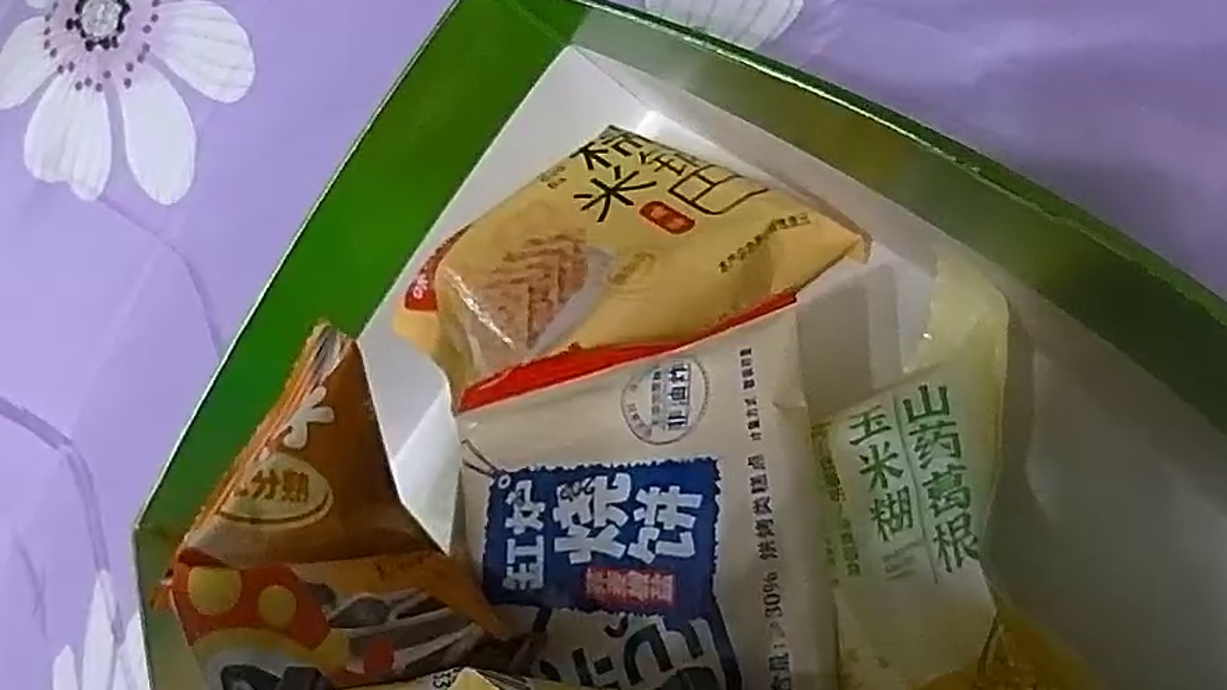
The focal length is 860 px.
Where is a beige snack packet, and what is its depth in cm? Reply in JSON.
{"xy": [634, 239], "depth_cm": 17.9}
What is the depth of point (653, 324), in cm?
16.3
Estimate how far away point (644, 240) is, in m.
0.18
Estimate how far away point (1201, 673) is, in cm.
10.2
